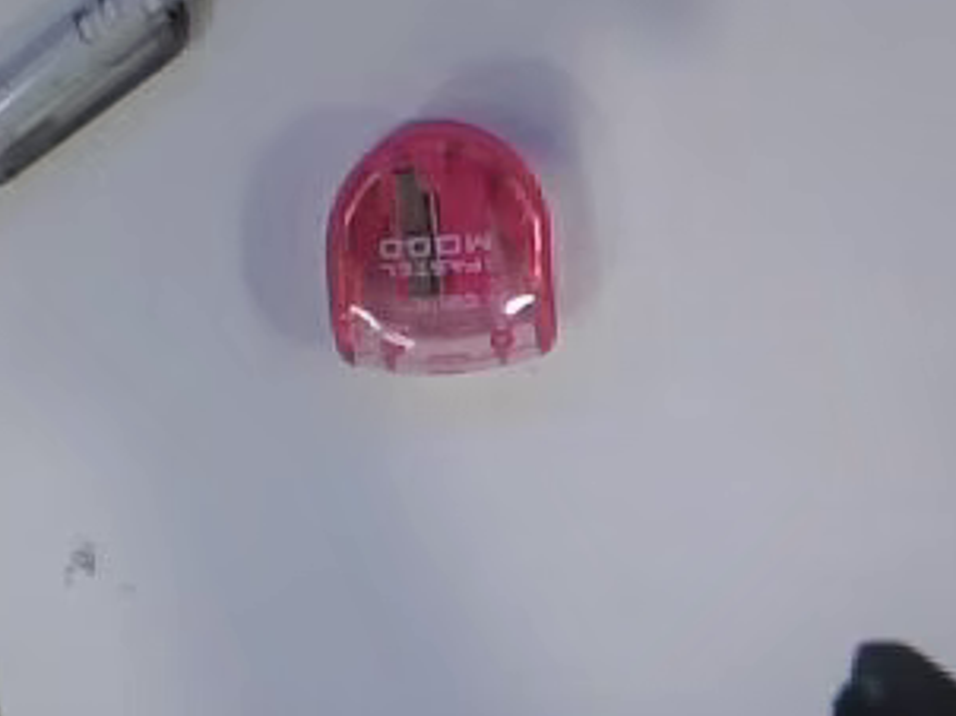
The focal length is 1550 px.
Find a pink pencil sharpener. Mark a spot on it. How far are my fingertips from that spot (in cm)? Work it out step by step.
Where the fingertips would meet: at (405, 693), depth ≈ 12.1 cm
Pink pencil sharpener: at (438, 251), depth ≈ 24.3 cm
Ahead = object depth - fingertip depth = 24.3 - 12.1 = 12.2 cm
Right of the fingertips ≈ 0.4 cm
Down from the fingertips ≈ -4.4 cm
Total distance = √(ahead² + right² + down²) = √(12.2² + 0.4² + (-4.4)²) = 13.0 cm
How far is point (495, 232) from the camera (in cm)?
24.3
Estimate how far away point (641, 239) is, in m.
0.258
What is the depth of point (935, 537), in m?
0.266
